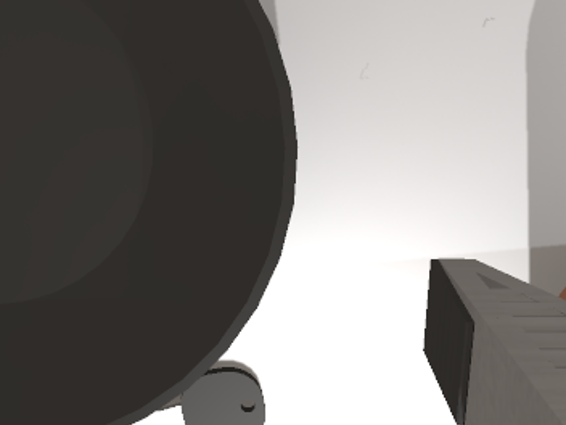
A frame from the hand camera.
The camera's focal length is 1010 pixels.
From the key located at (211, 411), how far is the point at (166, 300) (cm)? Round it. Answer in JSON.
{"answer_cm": 4}

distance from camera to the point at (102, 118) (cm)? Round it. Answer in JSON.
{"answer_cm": 26}

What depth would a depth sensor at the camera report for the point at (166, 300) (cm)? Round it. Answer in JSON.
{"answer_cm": 26}

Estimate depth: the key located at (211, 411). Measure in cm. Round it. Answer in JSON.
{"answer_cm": 28}

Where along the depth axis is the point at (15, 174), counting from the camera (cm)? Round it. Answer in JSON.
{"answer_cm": 26}

